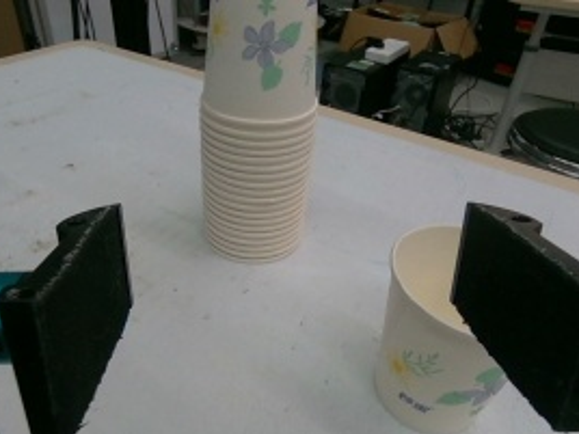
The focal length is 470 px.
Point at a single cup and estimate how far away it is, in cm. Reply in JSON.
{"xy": [428, 346], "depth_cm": 18.6}
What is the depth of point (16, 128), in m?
0.473
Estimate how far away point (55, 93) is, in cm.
54.8
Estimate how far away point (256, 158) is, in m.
0.270
